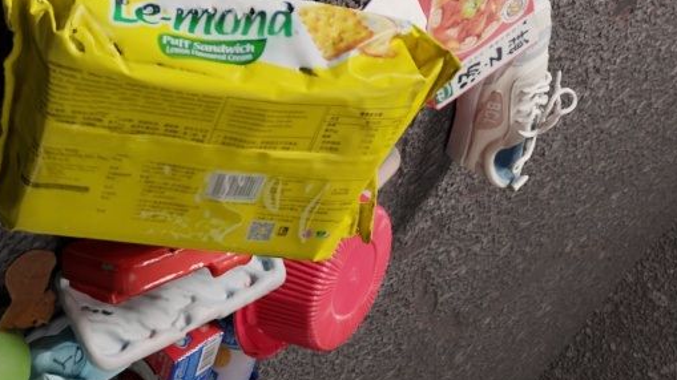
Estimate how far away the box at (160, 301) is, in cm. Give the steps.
Edges: (60, 258), (285, 277)
Physical size ≈ 16.4 cm
Size in pixels = √((285 − 60)² + (277 − 258)²) = 226 px
Focal length ≈ 1220 px
Depth = focal length × physical size / size in pixels = 1220 × 16.4 / 226 = 88.5 cm
